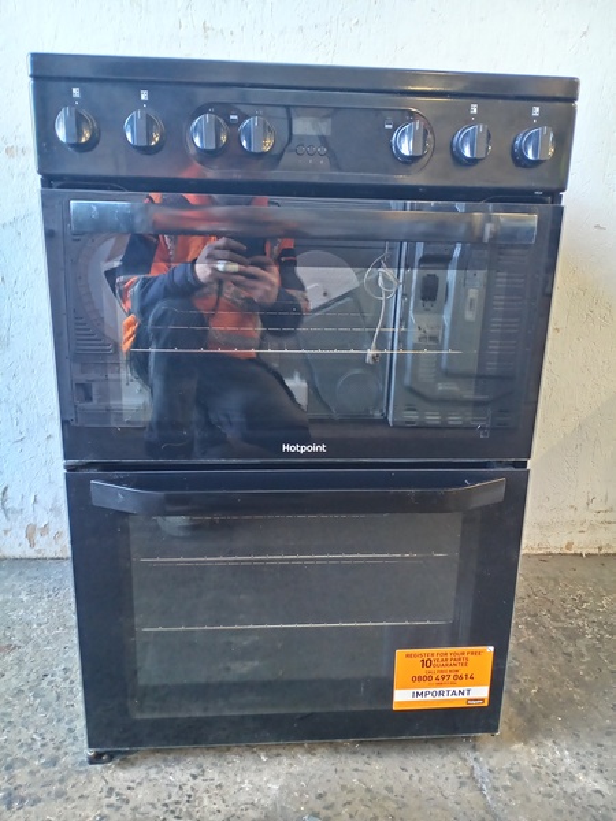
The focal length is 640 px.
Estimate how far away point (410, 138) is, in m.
0.694
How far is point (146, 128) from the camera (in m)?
0.673
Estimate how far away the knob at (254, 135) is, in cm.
69.4
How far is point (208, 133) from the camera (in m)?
0.677
